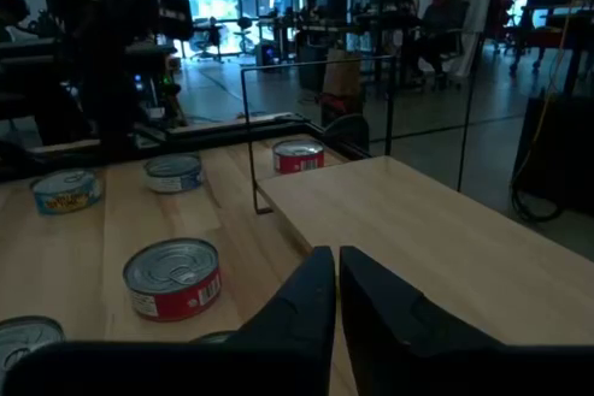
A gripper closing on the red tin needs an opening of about 0.076 metres.
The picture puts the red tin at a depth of 0.342 metres.
